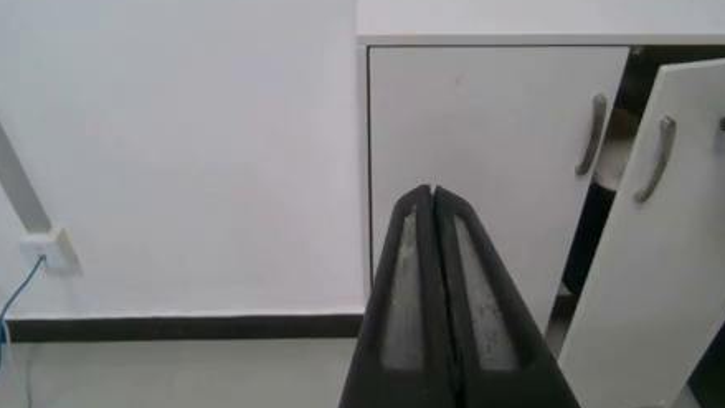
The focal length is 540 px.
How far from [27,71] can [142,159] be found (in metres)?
0.197

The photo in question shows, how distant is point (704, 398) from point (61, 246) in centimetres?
122.9

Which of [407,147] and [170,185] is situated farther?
[170,185]

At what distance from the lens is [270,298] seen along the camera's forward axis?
44.24 inches

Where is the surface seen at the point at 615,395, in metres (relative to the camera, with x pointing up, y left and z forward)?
(-0.316, -0.418, 0.865)

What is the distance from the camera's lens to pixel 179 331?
116.4 cm

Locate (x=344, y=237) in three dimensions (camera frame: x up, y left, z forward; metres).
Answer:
(-0.062, 0.031, 1.018)

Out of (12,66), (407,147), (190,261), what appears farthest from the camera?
(190,261)

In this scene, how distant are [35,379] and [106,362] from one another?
0.139 meters

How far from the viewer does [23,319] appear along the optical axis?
1.155m

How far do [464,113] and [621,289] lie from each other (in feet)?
1.126

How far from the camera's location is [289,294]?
1.117 meters

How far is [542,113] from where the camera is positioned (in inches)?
21.30

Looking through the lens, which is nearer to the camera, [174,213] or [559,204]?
[559,204]

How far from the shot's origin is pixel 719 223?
0.620m

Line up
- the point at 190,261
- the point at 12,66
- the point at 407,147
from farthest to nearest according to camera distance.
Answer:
the point at 190,261 > the point at 12,66 > the point at 407,147

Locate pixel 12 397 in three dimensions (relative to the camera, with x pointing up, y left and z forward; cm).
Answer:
(-38.7, 69.8, 110.4)

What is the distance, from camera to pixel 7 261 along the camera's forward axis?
3.462ft

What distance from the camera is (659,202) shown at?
59.7cm

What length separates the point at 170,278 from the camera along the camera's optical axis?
108.6 cm

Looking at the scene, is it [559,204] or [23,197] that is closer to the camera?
[559,204]

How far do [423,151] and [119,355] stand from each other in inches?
35.73

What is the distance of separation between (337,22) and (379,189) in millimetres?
301
